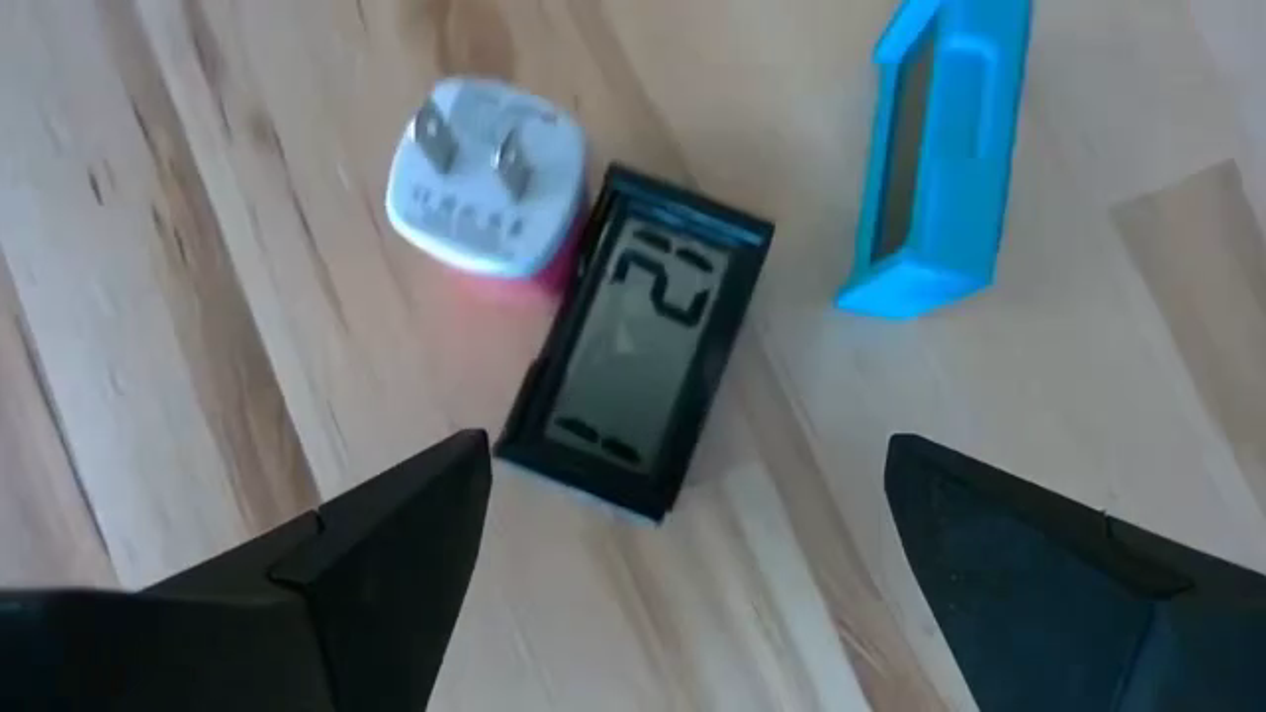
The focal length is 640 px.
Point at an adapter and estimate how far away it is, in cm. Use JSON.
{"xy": [485, 184], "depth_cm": 10.4}
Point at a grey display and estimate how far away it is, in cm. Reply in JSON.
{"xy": [647, 317], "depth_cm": 12.6}
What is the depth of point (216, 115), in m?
0.140
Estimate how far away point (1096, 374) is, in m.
0.139
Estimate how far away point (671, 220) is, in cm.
12.6
